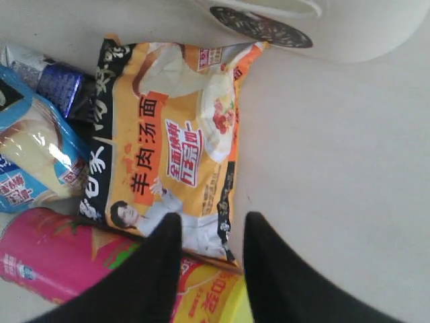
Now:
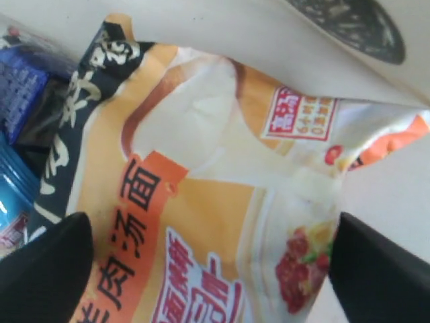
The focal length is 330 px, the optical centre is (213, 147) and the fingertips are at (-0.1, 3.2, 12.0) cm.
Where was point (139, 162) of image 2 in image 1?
[145, 97]
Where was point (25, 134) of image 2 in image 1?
[71, 112]
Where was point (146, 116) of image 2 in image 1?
[143, 76]
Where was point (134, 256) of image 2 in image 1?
[152, 142]
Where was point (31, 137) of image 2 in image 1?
[74, 114]
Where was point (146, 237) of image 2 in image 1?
[156, 130]
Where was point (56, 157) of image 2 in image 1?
[100, 110]
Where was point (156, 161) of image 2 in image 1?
[152, 95]
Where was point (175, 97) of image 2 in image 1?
[154, 67]
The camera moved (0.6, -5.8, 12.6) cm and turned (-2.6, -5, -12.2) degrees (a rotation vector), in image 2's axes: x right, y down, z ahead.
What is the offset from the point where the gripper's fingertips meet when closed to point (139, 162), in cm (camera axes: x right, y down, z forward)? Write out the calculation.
Match in image 1: (145, 97)
Lens distortion: small
With the camera's turn undone = (145, 97) rotated by (2.6, 5, 12.2) degrees = (187, 72)
Shift in y = 72 − 162 = -90 px
Pixels from centre = 72 − 147 = -75 px
Depth = (focal length × move down − pixels from centre × move ahead) / shift = (330 × (-5.8) − (-75) × 12.6) / (-90) = (-1914 − (-945)) / (-90) = -969 / (-90) = 10.8 cm
Right of the camera = (x − centre x) × depth / focal length = (139 − 213) × 10.8 / 330 = -2.4 cm
Down from the camera = (y − centre y) × depth / focal length = (162 − 147) × 10.8 / 330 = 0.5 cm
From the fingertips = (right, down, depth) − fingertips = (-2.4, 0.5, 10.8) − (-0.1, 3.2, 12.0) = (-2.3, -2.7, -1.2) cm
Between the fingers? no
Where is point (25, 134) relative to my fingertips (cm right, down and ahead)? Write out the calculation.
Match in image 1: (71, 112)
Lens distortion: small
With the camera's turn undone = (71, 112) rotated by (2.6, 5, 12.2) degrees = (115, 73)
Shift in x = 115 − 25 = 90 px
Pixels from centre = 115 − 213 = -98 px
Depth = (focal length × move right − pixels from centre × move ahead) / shift = (330 × 0.6 − (-98) × 12.6) / 90 = (198 − (-1234.8)) / 90 = 1432.8 / 90 = 15.9 cm
Right of the camera ≈ -8.9 cm
Down from the camera ≈ -0.6 cm
From the fingertips = (right, down, depth) − fingertips = (-8.9, -0.6, 15.9) − (-0.1, 3.2, 12.0) = (-8.8, -3.8, 3.9) cm
Between the fingers? no
